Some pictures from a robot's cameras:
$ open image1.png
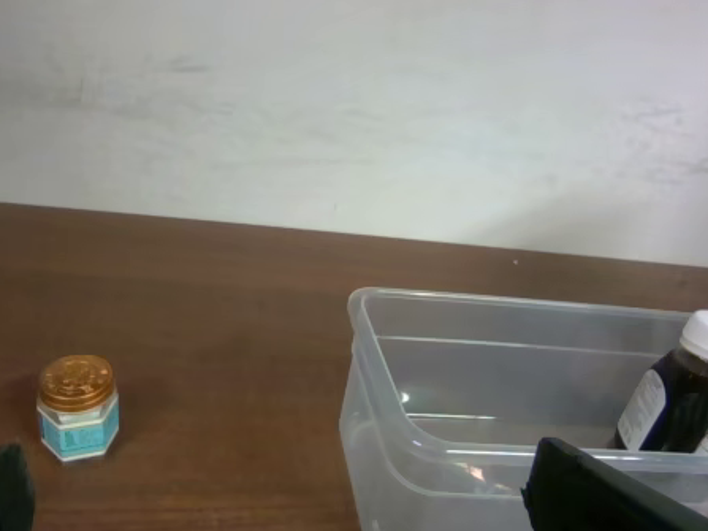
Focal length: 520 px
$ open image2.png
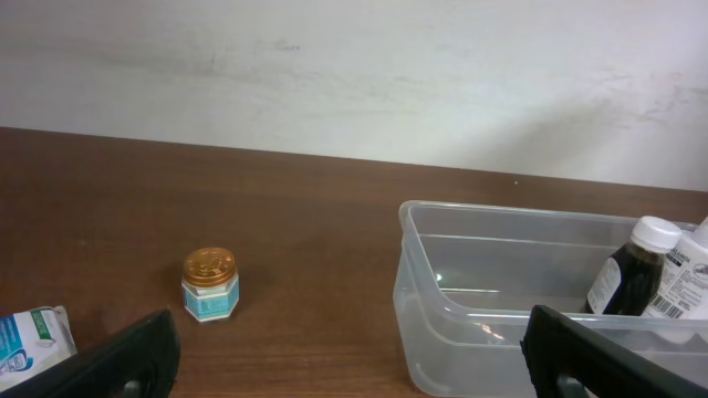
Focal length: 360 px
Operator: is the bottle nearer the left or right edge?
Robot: right
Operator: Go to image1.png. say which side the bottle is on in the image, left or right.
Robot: right
